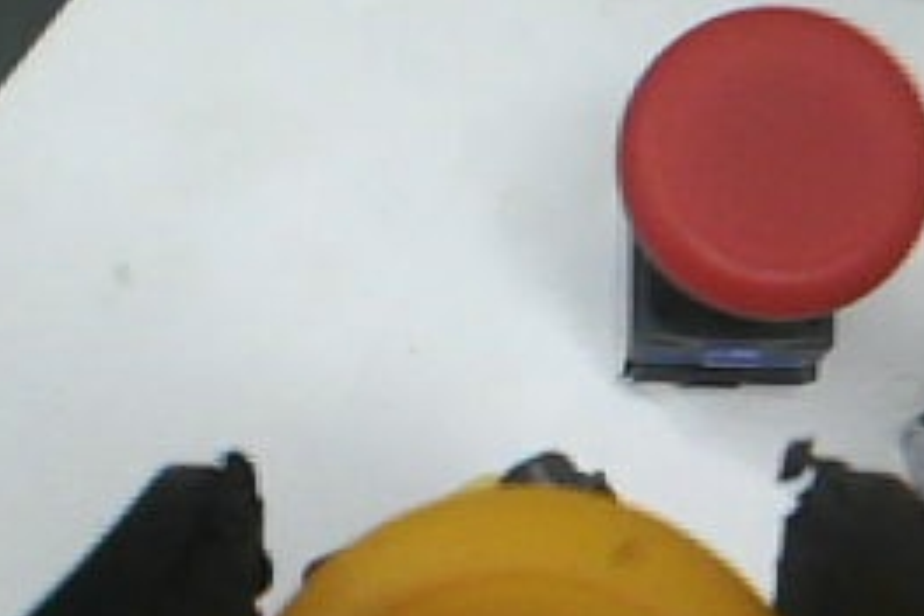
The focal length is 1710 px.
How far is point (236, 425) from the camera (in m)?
0.270
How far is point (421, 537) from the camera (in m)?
0.106
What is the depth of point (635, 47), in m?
0.285
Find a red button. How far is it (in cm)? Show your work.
Location: (775, 127)
Endpoints: (665, 52), (887, 275)
Span in pixels = sqrt((887 - 665)^2 + (275 - 52)^2) = 315 px
True span ≈ 3.7 cm
Distance from the camera = focal length * true span / span in pixels = 1710 * 3.7 / 315 = 20.1 cm
